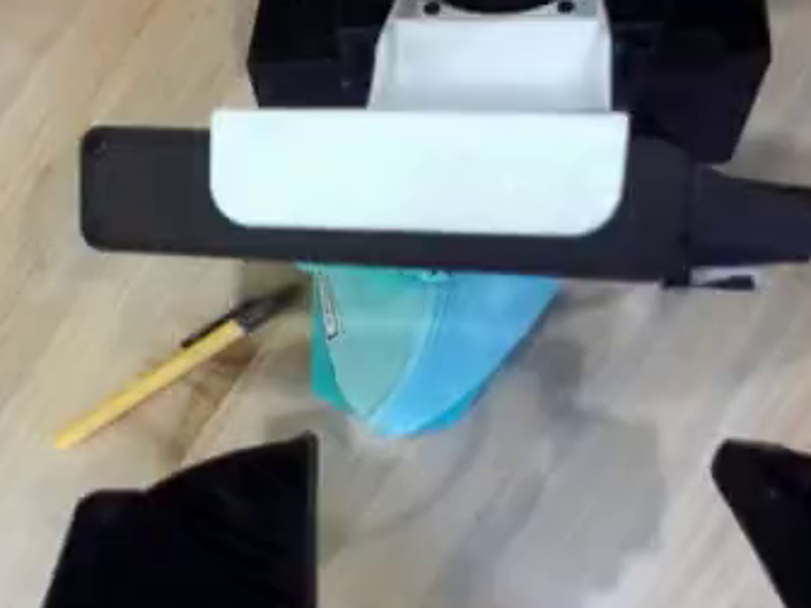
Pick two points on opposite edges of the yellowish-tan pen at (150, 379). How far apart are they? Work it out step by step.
Actual size ≈ 14.6 cm
Edge pixels: (55, 441), (296, 285)
Size in pixels = √((296 − 55)² + (441 − 285)²) = 287 px
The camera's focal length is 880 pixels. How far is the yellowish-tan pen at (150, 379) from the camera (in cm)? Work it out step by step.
Distance from the camera = focal length × actual size ÷ size in pixels = 880 × 14.6 ÷ 287 = 44.8 cm
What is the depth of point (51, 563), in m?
0.449
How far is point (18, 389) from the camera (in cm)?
45.5
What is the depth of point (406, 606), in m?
0.437
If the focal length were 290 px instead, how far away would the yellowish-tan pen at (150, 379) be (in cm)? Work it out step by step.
Distance from the camera = focal length × actual size ÷ size in pixels = 290 × 14.6 ÷ 287 = 14.8 cm
